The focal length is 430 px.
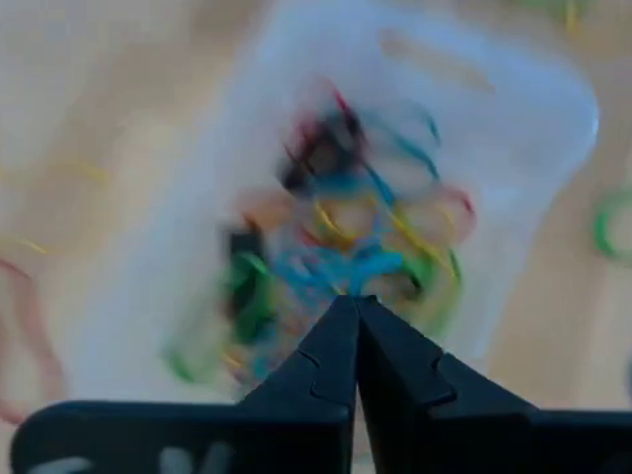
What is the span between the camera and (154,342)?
0.735ft

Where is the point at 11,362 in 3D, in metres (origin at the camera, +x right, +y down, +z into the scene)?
(-0.164, 0.068, 0.220)

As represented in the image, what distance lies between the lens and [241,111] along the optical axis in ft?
0.851

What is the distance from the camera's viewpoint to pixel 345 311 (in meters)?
0.094

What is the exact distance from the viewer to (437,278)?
22.4cm

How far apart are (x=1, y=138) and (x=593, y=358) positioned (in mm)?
360

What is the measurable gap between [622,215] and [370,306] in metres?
0.219

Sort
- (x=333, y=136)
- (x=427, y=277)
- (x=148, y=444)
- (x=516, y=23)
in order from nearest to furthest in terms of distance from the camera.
(x=148, y=444) < (x=427, y=277) < (x=333, y=136) < (x=516, y=23)

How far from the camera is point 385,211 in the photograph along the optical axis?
0.229 metres

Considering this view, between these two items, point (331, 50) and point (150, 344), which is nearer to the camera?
point (150, 344)

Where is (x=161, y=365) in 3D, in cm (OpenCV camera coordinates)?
(-8.2, 6.8, 22.1)

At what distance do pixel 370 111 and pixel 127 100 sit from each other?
0.150 m

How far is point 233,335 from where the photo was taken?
0.735 ft

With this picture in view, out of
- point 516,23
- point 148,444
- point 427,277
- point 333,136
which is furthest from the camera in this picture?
point 516,23

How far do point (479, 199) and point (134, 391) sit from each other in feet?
0.707

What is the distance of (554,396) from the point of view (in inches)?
8.65

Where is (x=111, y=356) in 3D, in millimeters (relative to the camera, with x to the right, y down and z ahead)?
(-109, 64, 222)

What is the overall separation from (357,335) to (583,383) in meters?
0.199

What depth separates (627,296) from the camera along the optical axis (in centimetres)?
23.3

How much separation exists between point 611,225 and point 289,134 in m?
0.190

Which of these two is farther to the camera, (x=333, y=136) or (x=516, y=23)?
(x=516, y=23)

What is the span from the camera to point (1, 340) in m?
0.223

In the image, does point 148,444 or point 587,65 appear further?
point 587,65
